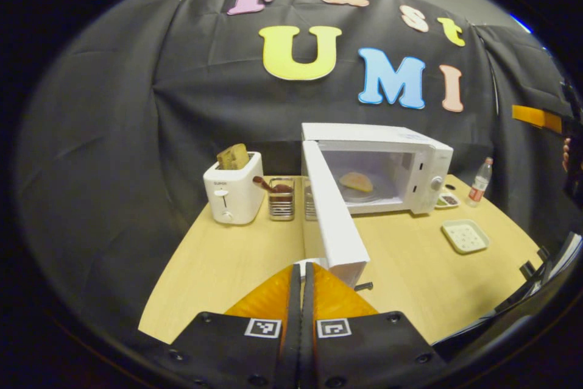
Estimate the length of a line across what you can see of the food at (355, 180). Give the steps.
True size: about 10.9 cm
Edges: (342, 176), (373, 187)
Size in the image = sqrt((373 - 342)^2 + (187 - 176)^2) = 33 px
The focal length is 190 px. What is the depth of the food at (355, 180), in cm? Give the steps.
Distance from the camera = focal length * true size / size in the image = 190 * 10.9 / 33 = 62.8 cm
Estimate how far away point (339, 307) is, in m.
0.08
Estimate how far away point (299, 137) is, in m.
0.75
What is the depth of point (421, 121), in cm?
80.4
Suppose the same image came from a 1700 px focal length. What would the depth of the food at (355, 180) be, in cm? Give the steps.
Distance from the camera = focal length * true size / size in the image = 1700 * 10.9 / 33 = 561.5 cm
